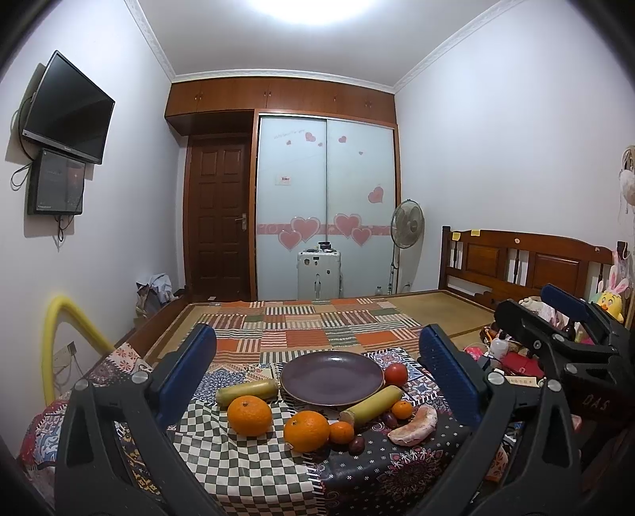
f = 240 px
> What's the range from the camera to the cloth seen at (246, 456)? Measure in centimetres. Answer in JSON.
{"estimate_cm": 23.1}
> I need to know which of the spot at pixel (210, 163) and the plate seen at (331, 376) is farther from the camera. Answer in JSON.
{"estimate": "spot at pixel (210, 163)"}
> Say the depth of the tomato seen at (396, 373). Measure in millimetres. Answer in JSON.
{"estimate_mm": 394}
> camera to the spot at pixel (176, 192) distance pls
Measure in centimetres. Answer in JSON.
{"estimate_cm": 257.3}
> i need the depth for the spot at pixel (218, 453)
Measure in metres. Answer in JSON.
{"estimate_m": 0.229}
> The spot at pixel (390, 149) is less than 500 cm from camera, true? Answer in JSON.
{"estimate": true}
